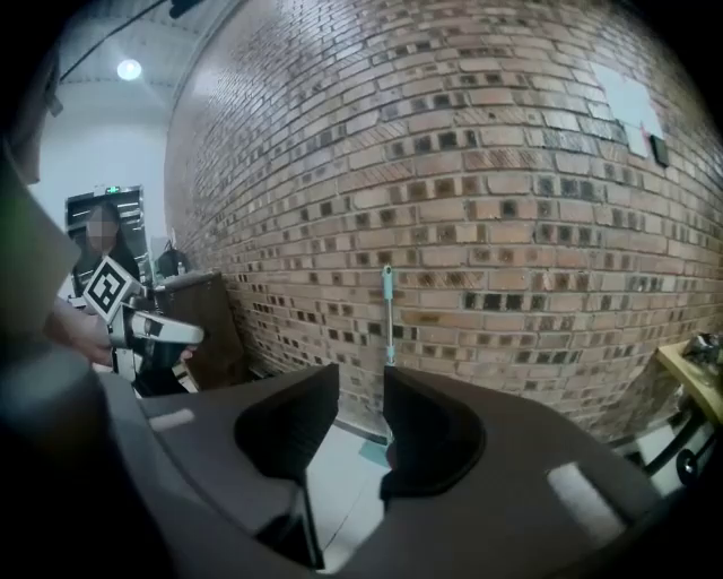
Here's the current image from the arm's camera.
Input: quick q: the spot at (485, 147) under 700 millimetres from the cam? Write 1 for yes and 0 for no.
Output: 1
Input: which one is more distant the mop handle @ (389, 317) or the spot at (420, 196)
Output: The mop handle @ (389, 317)
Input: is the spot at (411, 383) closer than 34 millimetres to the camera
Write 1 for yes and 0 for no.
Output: 0
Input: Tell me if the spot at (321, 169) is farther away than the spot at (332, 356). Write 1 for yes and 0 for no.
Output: 0
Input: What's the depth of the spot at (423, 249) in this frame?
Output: 447 millimetres
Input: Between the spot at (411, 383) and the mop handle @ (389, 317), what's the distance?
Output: 478 millimetres
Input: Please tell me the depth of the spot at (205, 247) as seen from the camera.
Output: 1187 millimetres
